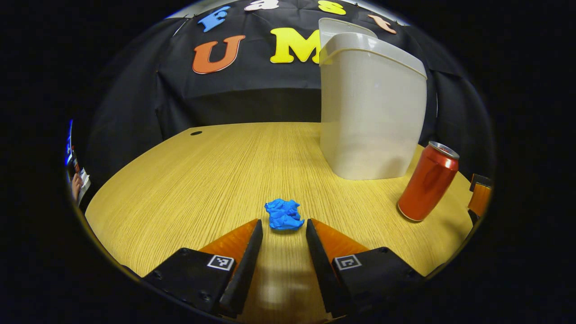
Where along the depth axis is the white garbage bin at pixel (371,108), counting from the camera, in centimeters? 15.9 centimeters
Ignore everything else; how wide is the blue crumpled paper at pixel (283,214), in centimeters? 3.0 centimeters
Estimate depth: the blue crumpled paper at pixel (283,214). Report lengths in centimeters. 13.4 centimeters
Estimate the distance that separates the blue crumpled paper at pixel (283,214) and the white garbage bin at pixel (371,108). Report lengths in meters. 0.190 meters
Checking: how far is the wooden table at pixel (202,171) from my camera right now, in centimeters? 24.2 centimeters
